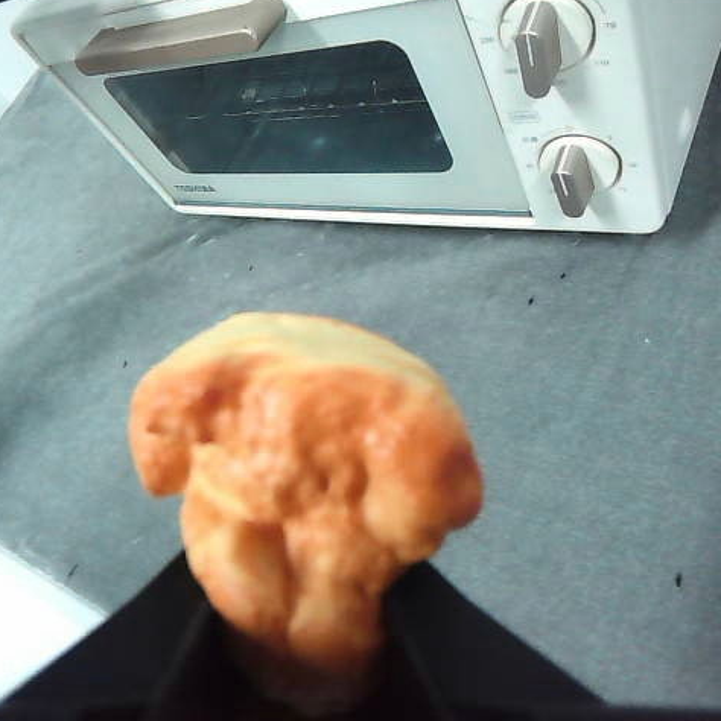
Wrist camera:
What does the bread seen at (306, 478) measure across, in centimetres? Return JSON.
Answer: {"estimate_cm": 3.9}
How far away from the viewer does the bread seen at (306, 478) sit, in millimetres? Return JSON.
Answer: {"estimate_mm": 81}
